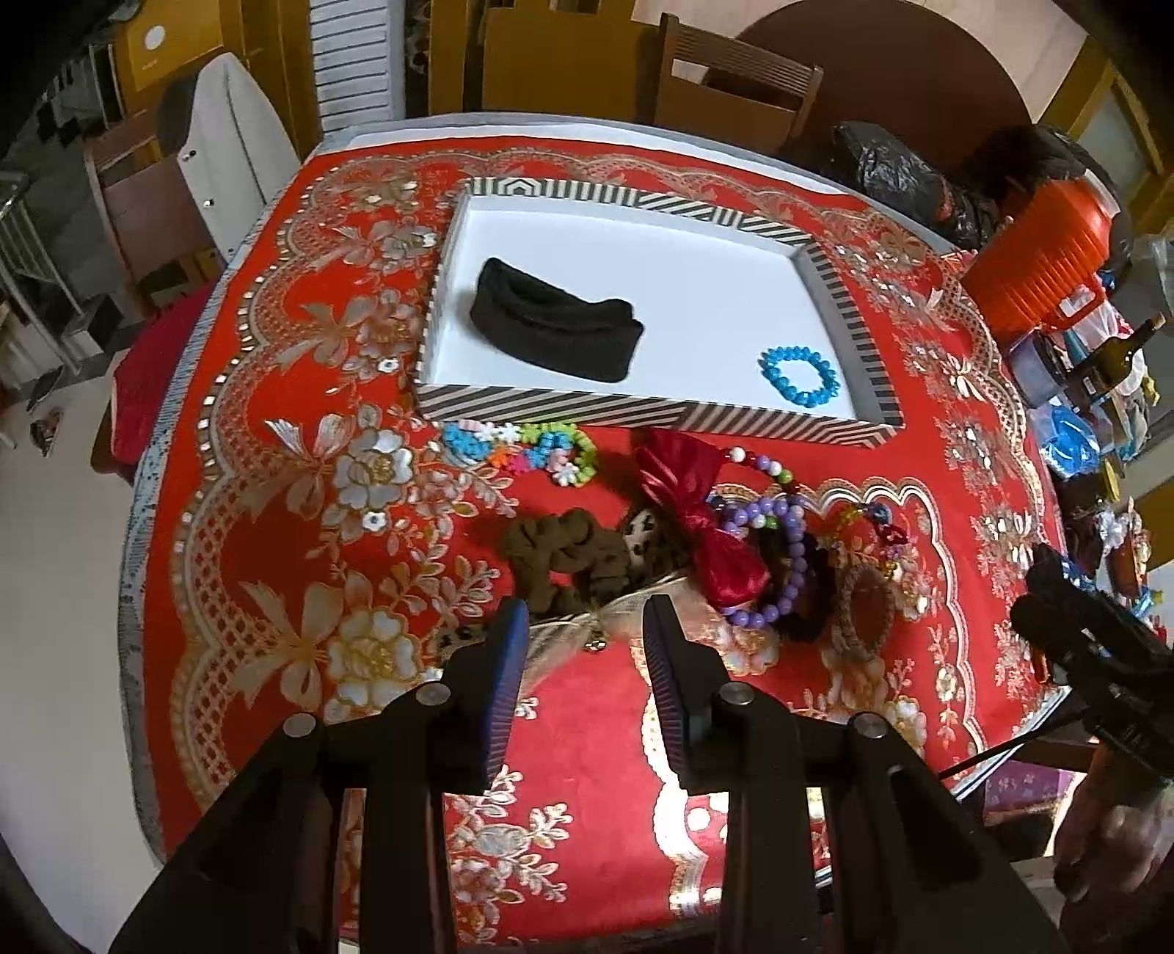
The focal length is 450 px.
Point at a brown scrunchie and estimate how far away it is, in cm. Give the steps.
Position in the image: (572, 544)
Opposite edges: (514, 576), (624, 543)
Apparent span = √((624 - 514)² + (576 - 543)²) = 115 px
Physical span ≈ 5.8 cm
Distance = focal length · physical span / apparent span = 450 · 5.8 / 115 = 22.7 cm
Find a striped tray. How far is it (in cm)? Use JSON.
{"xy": [760, 286], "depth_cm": 35.1}
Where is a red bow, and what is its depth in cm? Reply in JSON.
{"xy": [679, 465], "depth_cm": 24.5}
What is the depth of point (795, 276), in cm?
37.2
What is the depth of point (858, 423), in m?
0.262
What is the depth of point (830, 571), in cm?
24.9
